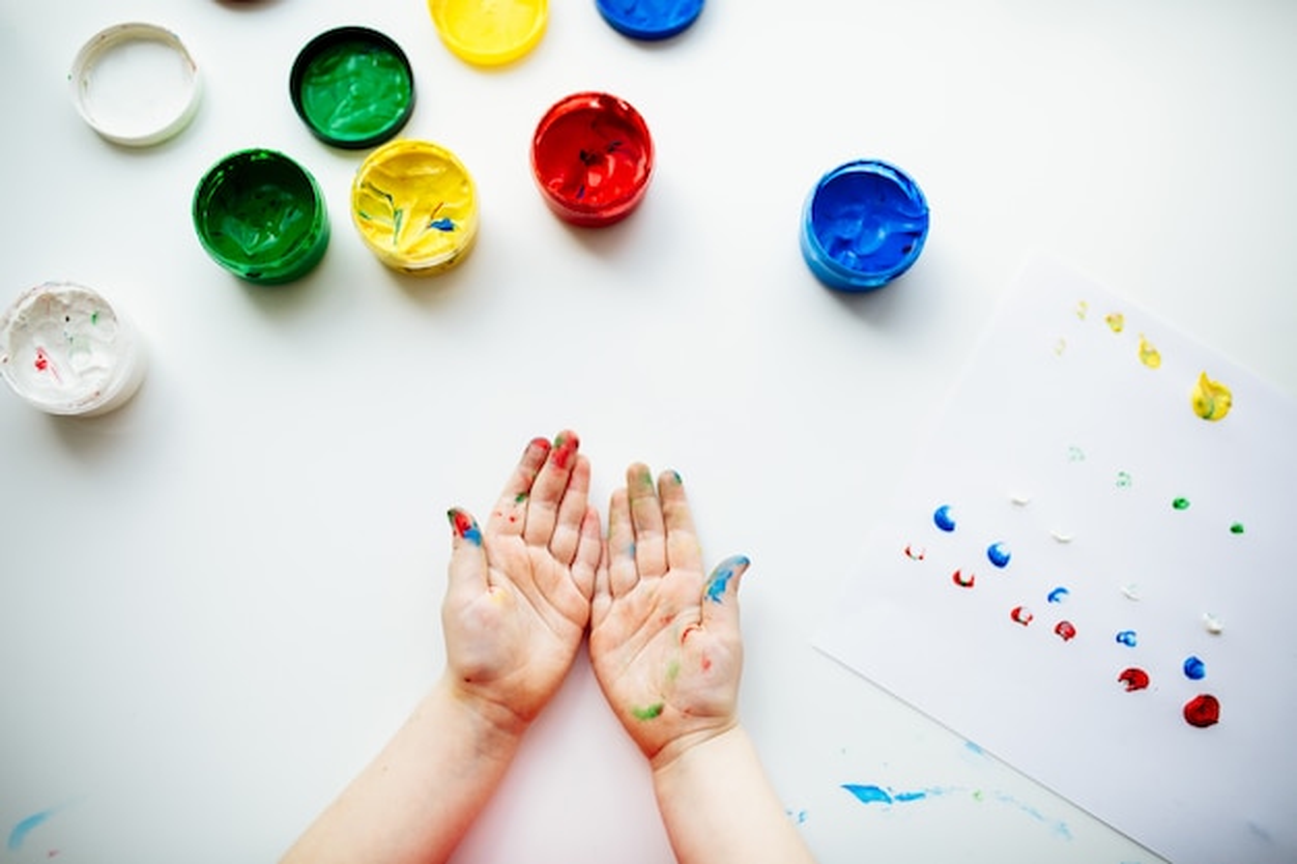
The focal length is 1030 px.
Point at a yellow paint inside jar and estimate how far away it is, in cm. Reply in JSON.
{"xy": [415, 206], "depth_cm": 36.2}
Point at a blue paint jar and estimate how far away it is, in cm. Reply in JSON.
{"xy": [862, 224], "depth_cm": 37.0}
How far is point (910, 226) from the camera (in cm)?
36.4
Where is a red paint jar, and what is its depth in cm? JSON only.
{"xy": [591, 158], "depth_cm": 37.0}
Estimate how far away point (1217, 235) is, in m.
0.384
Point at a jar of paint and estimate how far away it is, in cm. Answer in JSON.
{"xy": [262, 216], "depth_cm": 36.5}
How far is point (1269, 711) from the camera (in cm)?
36.5
